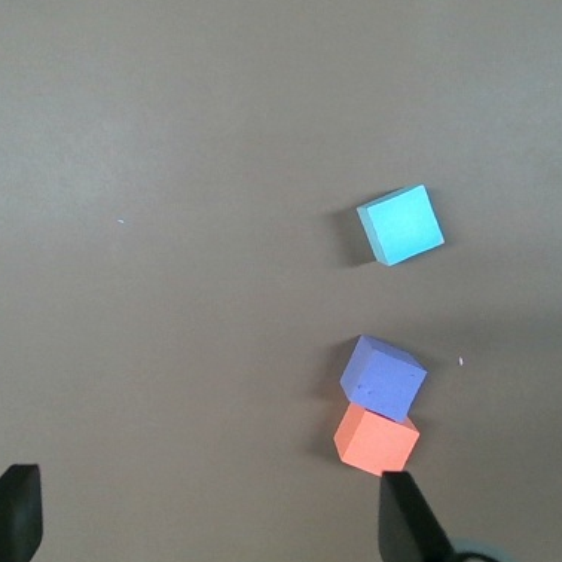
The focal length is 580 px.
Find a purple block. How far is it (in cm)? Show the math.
Location: (382, 378)
Edges: (348, 362), (415, 394)
Size in the image = sqrt((415 - 348)**2 + (394 - 362)**2) = 74 px
True size ~ 7.6 cm
Depth = focal length * true size / size in the image = 580 * 7.6 / 74 = 59.6 cm
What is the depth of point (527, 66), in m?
0.591
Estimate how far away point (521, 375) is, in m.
0.640
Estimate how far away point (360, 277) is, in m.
0.623
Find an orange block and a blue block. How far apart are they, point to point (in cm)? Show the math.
Orange block: pixel (376, 445), depth ~ 58.9 cm
Blue block: pixel (402, 229), depth ~ 55.8 cm
Gap in the image plane ~ 21.8 cm
Depth gap = 58.9 - 55.8 = 3.1 cm
Total distance = sqrt(gap in the image plane**2 + depth gap**2) = sqrt(21.8**2 + 3.1**2) = 22.0 cm
